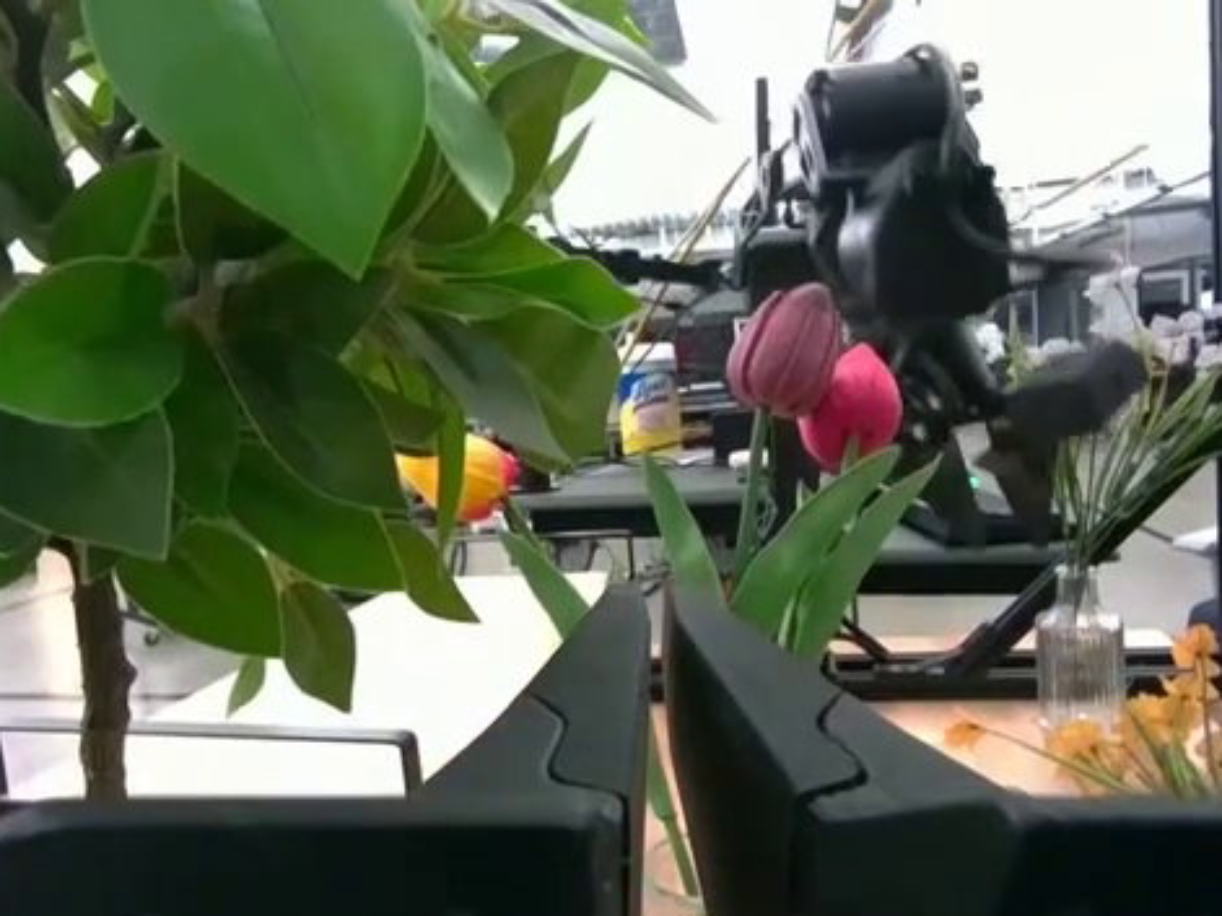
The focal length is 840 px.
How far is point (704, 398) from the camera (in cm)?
136.4
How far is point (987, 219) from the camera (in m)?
0.371
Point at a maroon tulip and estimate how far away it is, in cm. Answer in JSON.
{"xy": [787, 349], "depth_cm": 29.2}
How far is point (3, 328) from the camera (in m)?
0.072
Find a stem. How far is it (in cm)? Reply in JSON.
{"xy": [107, 670], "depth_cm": 16.8}
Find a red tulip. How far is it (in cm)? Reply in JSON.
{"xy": [857, 416], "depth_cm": 30.6}
